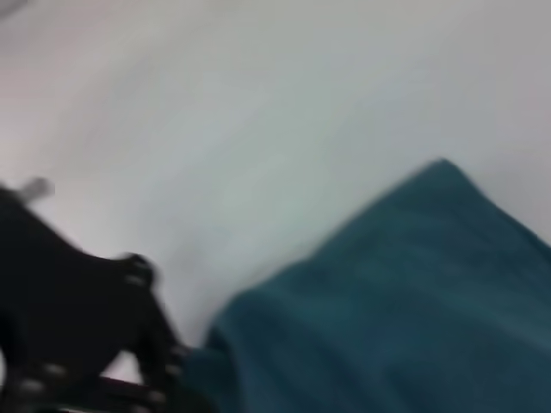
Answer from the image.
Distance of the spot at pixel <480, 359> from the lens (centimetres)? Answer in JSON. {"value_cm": 25.8}
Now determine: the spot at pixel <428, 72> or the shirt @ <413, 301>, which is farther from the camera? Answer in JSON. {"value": "spot at pixel <428, 72>"}
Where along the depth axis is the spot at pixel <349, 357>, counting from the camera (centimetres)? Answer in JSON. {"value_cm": 27.1}
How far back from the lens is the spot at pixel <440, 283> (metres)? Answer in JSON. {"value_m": 0.286}
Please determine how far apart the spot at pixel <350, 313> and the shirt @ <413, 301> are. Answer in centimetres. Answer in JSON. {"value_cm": 3.4}
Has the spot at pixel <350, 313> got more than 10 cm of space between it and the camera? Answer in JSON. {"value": true}
